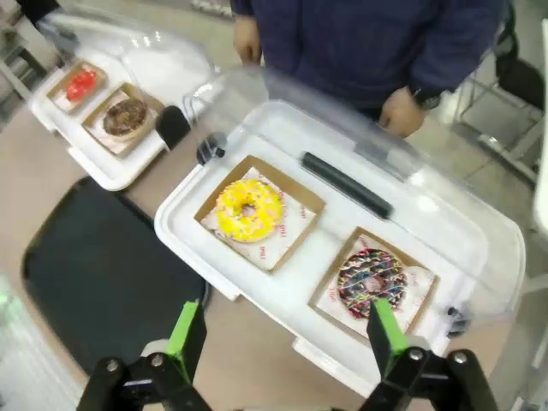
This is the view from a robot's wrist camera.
| nearest pick (pixel column 362, row 371, pixel column 515, row 274) | pixel column 515, row 274 |
| pixel column 58, row 184 depth (from camera) (cm) | 49 |
| d(pixel column 48, row 169, pixel column 58, row 184) (cm) | 6 |
| 3D distance between pixel column 362, row 371 and pixel column 39, row 318 (cm) | 51 |
